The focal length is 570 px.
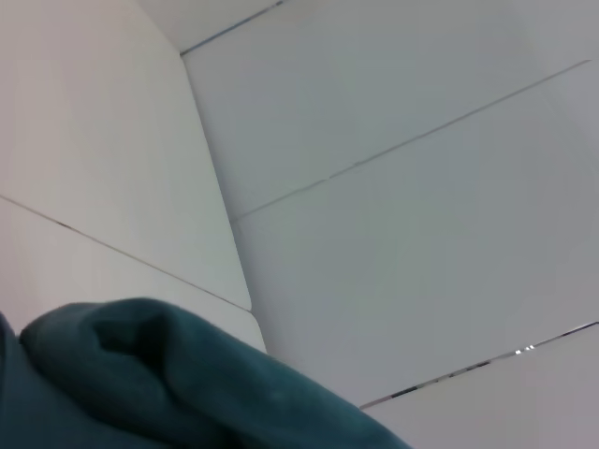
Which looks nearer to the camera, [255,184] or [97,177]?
[97,177]

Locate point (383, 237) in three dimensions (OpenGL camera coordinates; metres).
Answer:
(0.150, -0.014, -0.953)

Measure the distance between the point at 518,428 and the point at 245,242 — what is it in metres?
0.529

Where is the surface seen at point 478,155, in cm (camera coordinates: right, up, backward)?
(30.2, 11.9, -93.5)

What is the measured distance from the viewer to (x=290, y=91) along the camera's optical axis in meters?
1.089

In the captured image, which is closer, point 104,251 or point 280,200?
point 104,251

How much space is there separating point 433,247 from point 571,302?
0.692ft

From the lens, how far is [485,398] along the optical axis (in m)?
0.837

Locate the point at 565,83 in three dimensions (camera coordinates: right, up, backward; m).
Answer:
(0.435, 0.232, -0.922)

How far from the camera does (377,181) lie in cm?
98.2

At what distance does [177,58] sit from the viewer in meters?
1.164

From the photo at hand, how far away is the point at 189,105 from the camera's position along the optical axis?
3.643ft

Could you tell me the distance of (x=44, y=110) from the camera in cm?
59.1

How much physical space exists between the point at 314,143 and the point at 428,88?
0.724ft

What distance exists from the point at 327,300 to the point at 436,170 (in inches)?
11.18

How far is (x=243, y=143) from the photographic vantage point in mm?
1095

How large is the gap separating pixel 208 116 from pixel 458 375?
0.671 m

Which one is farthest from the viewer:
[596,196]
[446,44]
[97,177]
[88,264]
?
[446,44]

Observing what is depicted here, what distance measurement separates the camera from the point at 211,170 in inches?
42.45

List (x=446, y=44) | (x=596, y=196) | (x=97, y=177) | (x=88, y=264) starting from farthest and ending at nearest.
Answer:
(x=446, y=44), (x=596, y=196), (x=97, y=177), (x=88, y=264)

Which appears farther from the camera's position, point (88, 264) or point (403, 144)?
point (403, 144)

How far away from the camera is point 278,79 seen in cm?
110.6

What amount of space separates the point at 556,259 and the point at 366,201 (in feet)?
1.008
